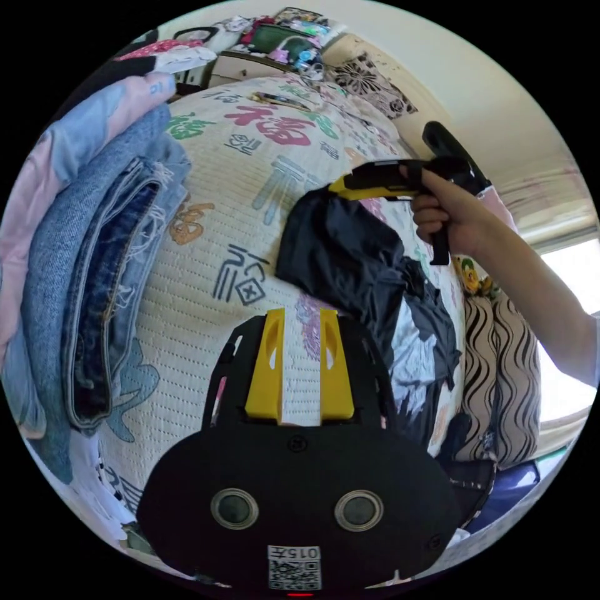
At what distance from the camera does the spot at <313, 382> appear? Estimated at 265 mm.
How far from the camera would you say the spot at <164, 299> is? 178 mm, roughly.
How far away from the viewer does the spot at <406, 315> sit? I'd say 422 mm.
